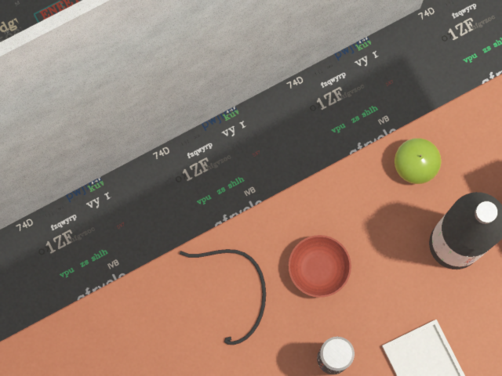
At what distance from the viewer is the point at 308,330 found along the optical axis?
2.135m

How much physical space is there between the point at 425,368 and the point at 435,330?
0.066m

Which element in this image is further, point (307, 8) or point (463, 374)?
point (307, 8)

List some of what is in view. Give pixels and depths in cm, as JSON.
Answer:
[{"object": "can", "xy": [336, 356], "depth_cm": 199.3}, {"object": "bottle", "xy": [467, 230], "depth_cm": 190.1}]

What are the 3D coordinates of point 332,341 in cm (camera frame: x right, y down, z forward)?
(12.7, 23.8, 199.8)

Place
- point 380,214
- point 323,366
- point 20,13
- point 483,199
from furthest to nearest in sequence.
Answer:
point 20,13
point 380,214
point 323,366
point 483,199

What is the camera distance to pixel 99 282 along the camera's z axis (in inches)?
115.73

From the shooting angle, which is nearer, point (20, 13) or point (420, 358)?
point (420, 358)

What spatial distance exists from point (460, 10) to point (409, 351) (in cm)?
118.3

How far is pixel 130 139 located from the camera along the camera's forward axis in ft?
9.262

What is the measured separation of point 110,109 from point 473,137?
744mm

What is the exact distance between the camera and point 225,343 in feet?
6.995

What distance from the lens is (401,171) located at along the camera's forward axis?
6.996ft

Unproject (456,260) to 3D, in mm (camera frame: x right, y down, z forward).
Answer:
(328, 116, 2057)

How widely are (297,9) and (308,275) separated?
0.649 metres

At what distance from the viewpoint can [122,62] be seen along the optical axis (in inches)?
91.03

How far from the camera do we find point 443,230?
1.991 metres

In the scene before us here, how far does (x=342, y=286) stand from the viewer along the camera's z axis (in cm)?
211.6
